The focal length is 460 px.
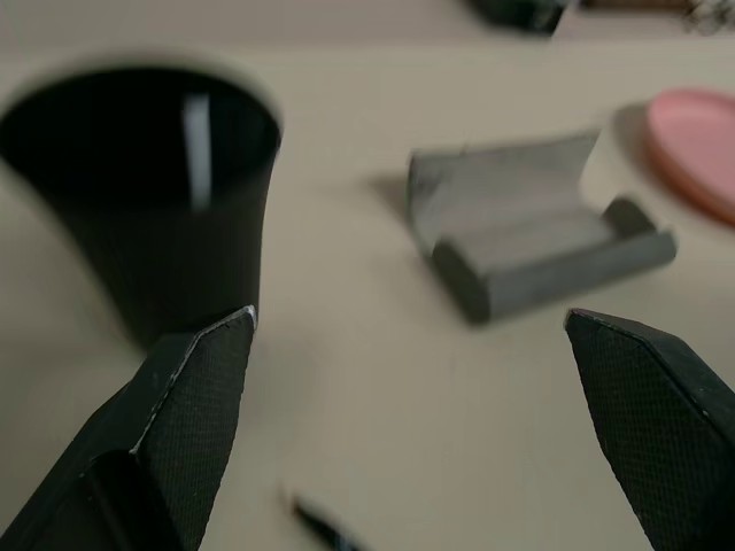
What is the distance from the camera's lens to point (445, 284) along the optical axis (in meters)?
0.259

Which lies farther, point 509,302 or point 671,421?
point 509,302

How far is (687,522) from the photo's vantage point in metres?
0.064

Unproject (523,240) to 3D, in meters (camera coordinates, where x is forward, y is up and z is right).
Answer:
(0.294, 0.027, 0.103)

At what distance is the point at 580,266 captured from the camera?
0.270m

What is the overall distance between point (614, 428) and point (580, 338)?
22 millimetres

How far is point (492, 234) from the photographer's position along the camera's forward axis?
0.290 meters

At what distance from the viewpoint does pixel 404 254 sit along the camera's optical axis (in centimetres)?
26.8

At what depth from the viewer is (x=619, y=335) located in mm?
82

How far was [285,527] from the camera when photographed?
171 mm

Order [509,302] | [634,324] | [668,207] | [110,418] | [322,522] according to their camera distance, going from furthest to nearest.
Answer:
[668,207] > [509,302] > [322,522] > [634,324] > [110,418]

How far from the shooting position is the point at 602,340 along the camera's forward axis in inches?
3.50

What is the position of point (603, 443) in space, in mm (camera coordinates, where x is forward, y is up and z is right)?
(88, -32, 47)

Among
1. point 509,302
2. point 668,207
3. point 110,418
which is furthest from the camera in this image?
point 668,207

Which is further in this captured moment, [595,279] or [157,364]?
[595,279]

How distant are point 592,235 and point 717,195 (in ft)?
0.406

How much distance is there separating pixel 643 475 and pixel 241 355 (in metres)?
0.078

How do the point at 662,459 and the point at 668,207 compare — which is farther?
the point at 668,207

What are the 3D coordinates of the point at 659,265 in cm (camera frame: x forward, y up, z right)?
(28.8, 1.1, 19.0)

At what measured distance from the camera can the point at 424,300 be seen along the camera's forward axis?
0.250 metres

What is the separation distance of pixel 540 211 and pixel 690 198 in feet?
0.466

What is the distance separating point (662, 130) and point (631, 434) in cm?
44.3

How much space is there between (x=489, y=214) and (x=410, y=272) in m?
0.081
